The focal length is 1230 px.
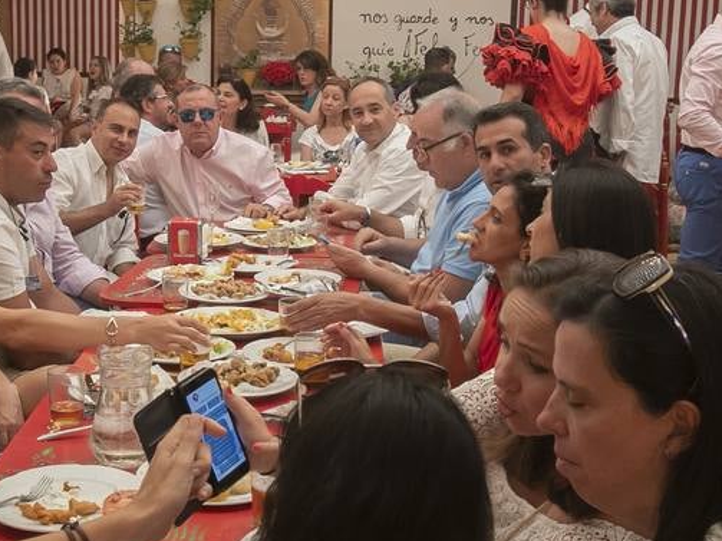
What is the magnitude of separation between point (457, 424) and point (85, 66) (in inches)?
471

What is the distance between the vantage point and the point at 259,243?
506cm

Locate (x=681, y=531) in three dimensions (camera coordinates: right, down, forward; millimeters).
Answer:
(399, 328, 1610)

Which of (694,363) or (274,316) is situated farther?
(274,316)

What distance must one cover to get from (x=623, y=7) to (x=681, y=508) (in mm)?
5883

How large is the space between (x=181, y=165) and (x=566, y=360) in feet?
14.7

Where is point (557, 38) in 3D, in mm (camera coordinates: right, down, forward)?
(1005, -1204, 6456)

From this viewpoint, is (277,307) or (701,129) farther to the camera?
(701,129)

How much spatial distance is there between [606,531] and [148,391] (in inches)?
44.9

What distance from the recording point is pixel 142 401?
2592mm

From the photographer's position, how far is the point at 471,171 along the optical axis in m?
4.43

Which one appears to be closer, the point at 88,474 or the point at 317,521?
the point at 317,521

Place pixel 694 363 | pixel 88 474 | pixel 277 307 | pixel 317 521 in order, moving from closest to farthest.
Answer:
pixel 317 521 → pixel 694 363 → pixel 88 474 → pixel 277 307

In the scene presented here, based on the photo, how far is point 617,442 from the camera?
1679mm

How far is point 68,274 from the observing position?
15.8ft

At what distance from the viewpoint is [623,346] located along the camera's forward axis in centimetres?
165

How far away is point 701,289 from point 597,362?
0.53 feet

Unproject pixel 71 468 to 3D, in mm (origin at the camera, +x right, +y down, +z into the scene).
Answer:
(-558, 380, 2339)

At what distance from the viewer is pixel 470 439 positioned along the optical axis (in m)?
1.32

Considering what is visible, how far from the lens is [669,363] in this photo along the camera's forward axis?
1625 mm

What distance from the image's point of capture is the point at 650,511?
1711mm

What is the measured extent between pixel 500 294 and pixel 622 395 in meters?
1.55

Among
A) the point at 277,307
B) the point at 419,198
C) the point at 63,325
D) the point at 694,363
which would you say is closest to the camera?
the point at 694,363
